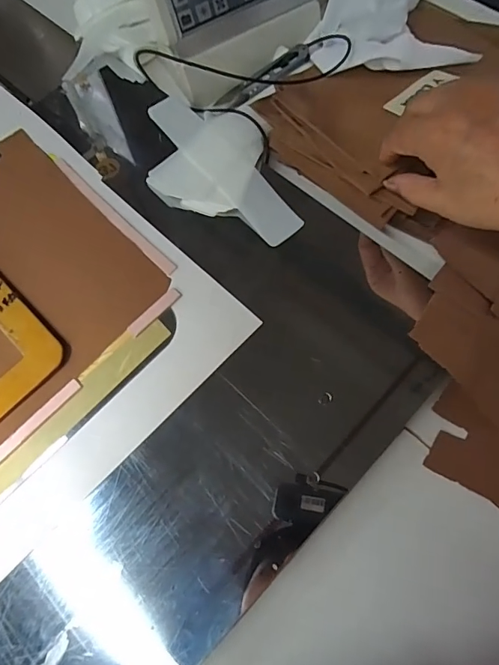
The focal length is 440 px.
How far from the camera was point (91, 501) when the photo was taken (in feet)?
0.977

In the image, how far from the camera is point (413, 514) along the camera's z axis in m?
0.294

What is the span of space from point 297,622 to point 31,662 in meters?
0.163

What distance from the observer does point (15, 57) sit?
64.2cm

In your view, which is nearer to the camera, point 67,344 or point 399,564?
point 399,564

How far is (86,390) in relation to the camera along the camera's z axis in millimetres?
324

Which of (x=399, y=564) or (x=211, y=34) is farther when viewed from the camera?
(x=211, y=34)

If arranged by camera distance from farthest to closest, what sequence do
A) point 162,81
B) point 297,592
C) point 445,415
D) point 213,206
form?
point 162,81 → point 213,206 → point 445,415 → point 297,592

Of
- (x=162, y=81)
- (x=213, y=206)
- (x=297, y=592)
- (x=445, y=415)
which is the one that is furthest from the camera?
(x=162, y=81)

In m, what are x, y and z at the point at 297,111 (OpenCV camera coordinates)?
(0.041, -0.193, 0.384)

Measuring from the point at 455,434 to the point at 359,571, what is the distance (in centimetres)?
11.5

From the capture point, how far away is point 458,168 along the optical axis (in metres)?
0.259

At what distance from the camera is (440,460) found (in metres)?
0.310

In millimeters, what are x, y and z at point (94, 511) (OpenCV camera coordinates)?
(-104, 120, 296)

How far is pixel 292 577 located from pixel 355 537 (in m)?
0.049

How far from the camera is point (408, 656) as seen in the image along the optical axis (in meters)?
0.267

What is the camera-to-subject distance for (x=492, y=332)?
31.8 centimetres

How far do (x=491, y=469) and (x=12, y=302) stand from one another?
37.6cm

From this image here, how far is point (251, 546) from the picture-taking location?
0.917 ft

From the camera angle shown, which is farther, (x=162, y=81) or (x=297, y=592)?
(x=162, y=81)

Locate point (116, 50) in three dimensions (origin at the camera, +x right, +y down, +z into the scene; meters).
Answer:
(-0.133, -0.283, 0.441)

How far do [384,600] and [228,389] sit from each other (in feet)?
0.549

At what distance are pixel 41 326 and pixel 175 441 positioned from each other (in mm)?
136
